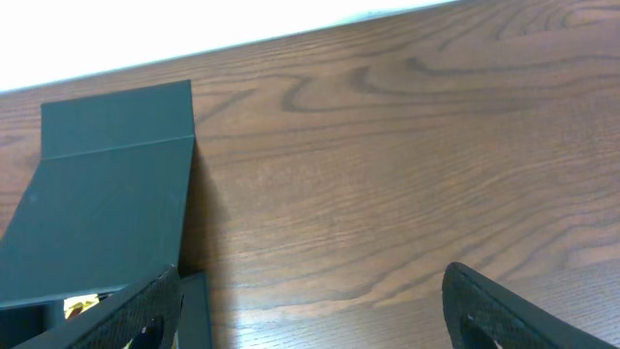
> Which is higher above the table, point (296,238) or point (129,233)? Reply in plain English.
Point (129,233) is higher.
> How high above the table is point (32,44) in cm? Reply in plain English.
Its height is 4.7 centimetres.
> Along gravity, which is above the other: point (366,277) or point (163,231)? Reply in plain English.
Point (163,231) is higher.
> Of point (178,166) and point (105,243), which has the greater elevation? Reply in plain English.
Point (105,243) is higher.
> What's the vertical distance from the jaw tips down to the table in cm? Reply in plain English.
The drop is 27.9 centimetres.
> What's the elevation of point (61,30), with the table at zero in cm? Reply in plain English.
Its height is 6.1 centimetres.
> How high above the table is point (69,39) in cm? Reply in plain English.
It's 4.5 centimetres up.
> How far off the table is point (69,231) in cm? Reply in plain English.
It's 5.1 centimetres up.
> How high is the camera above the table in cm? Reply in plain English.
The camera is at 37.8 centimetres.
